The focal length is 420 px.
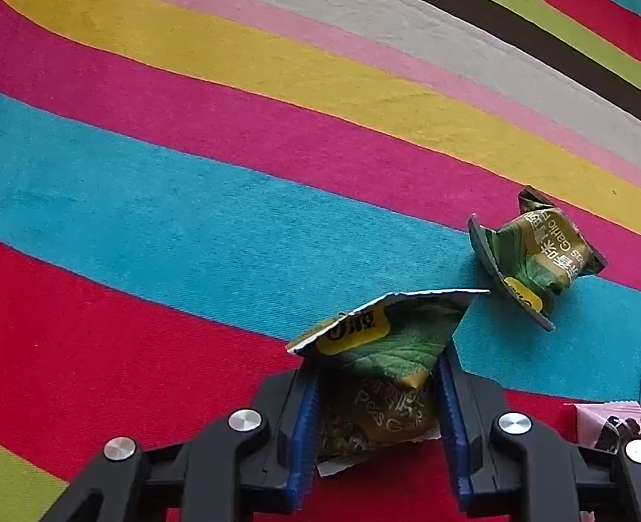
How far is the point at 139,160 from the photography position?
158 millimetres

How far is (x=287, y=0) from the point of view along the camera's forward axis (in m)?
0.21

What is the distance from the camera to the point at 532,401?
0.444 ft

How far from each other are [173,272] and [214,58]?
117mm

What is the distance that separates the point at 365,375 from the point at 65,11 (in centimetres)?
23.6

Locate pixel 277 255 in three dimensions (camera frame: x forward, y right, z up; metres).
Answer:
(0.150, -0.015, 0.002)

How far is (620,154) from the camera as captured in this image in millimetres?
229

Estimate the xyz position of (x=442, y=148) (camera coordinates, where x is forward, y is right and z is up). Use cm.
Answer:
(19.3, 5.9, 5.5)

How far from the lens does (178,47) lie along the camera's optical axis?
0.19 metres

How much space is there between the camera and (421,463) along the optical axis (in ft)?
0.40

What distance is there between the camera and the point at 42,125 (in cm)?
15.7

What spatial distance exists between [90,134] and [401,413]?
166mm

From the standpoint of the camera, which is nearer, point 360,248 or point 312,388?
point 312,388

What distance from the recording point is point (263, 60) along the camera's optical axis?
0.20 metres

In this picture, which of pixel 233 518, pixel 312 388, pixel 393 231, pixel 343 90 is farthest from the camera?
pixel 343 90

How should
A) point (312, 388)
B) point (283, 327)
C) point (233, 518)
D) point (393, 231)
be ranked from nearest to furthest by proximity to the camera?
point (233, 518)
point (312, 388)
point (283, 327)
point (393, 231)

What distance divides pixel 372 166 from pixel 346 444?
11.6cm

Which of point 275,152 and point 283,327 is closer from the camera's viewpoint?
point 283,327

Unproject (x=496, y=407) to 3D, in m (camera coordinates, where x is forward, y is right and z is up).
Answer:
(0.084, 0.038, -0.033)

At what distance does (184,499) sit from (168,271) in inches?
3.59

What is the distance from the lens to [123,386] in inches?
4.65

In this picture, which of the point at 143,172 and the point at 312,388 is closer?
the point at 312,388

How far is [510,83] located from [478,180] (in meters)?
0.10
